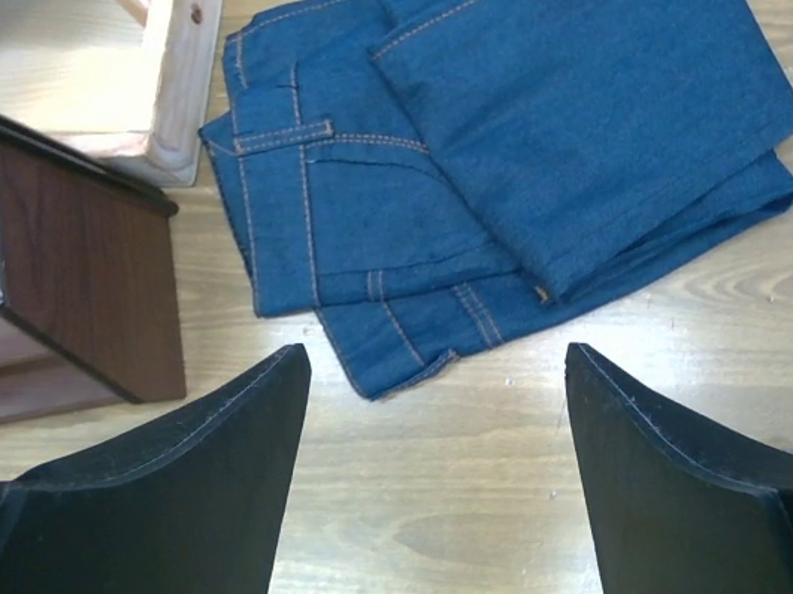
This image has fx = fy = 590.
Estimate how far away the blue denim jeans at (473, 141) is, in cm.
35.4
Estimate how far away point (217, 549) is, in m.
0.093
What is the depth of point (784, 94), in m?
0.330
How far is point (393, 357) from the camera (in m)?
0.337
